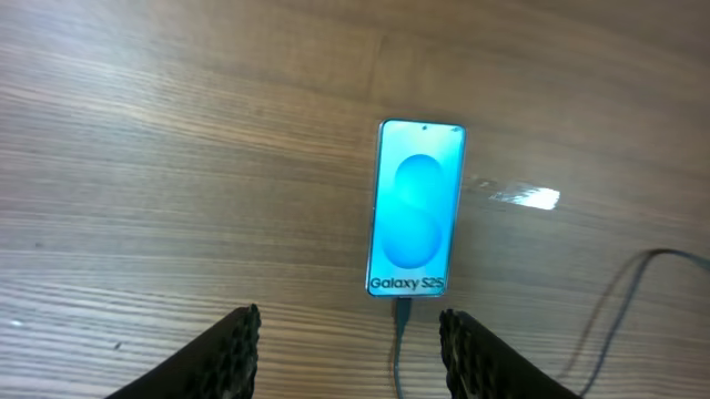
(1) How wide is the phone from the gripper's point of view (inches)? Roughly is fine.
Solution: 3
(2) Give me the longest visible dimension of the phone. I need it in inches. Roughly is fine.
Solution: 6
